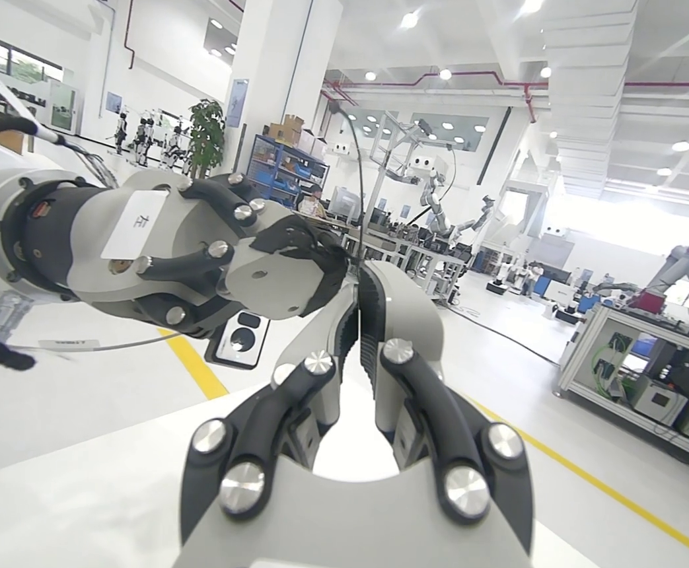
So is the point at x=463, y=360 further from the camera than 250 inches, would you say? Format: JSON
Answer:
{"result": false}
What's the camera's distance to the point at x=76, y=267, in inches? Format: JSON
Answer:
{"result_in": 5.5}
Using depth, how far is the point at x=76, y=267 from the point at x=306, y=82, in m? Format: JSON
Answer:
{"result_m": 5.369}
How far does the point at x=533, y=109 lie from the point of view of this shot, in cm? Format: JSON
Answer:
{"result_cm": 495.1}
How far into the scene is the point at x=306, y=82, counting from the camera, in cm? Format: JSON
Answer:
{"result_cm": 450.2}
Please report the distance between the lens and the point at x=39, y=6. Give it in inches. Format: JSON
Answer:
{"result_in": 185.1}
